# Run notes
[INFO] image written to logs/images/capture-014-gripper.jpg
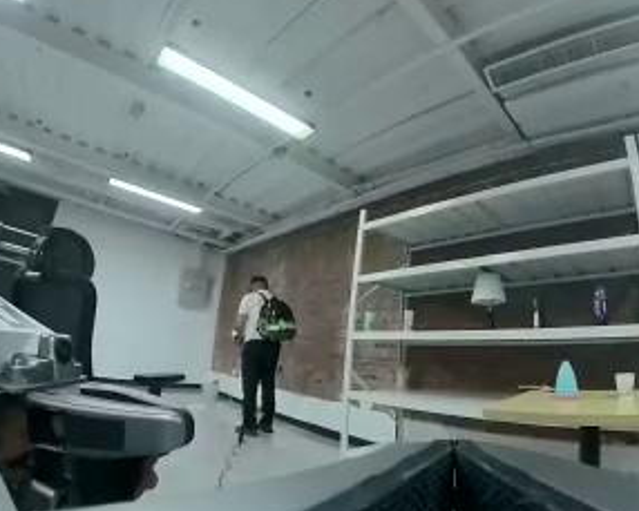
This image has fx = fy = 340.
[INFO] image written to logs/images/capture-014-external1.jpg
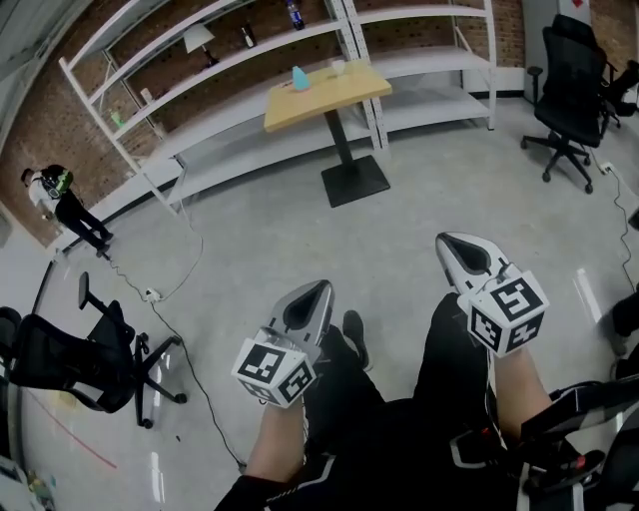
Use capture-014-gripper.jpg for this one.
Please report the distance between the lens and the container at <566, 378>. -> 0.91m
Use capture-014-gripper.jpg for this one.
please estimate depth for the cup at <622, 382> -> 0.78m
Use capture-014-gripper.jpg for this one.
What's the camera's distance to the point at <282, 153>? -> 3.07m
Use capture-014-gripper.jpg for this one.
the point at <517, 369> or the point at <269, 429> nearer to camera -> the point at <517, 369>
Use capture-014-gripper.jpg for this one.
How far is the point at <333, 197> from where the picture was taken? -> 4.36m
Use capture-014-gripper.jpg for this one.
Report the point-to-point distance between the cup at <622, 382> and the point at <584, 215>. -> 1.41m
